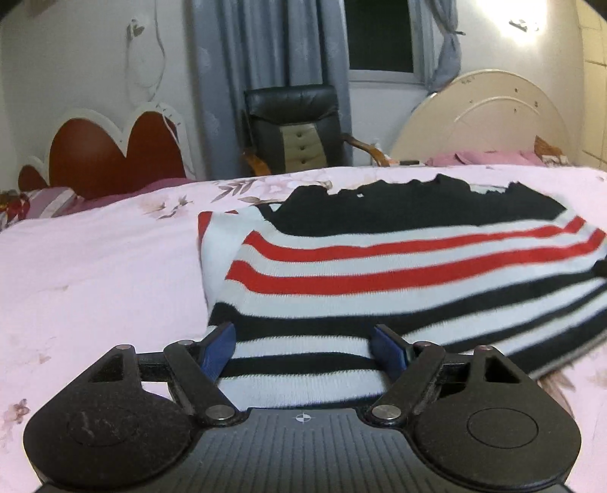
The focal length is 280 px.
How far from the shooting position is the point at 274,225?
238mm

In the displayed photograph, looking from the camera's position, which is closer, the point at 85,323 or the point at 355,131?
the point at 85,323

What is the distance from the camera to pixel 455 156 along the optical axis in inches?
60.23

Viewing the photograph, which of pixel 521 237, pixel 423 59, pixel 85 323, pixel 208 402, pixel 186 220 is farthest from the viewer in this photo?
pixel 423 59

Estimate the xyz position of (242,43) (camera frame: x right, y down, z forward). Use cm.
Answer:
(-29.5, -106.0, 105.5)

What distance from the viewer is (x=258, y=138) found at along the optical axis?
1.150 m

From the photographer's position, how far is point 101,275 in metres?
0.222

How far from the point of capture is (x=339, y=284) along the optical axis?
0.180 metres

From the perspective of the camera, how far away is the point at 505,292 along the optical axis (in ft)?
0.510

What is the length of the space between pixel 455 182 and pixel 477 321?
234 millimetres

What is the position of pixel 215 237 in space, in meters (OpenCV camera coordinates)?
(-0.071, -0.021, 0.223)

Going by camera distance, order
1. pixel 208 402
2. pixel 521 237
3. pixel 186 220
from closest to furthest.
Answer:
pixel 208 402
pixel 521 237
pixel 186 220

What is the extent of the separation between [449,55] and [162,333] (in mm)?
1902

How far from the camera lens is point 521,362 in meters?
0.124

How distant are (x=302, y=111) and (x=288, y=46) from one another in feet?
1.243

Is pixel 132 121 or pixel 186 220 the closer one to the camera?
pixel 186 220

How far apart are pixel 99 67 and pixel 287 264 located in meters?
1.779

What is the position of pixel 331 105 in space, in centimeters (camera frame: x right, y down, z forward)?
(13.1, -74.4, 120.2)

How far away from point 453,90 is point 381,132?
570mm

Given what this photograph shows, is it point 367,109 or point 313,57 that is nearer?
point 313,57

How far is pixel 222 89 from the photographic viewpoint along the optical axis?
3.826ft

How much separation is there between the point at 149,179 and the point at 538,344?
1673mm

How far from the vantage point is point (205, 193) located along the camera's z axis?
0.352 m
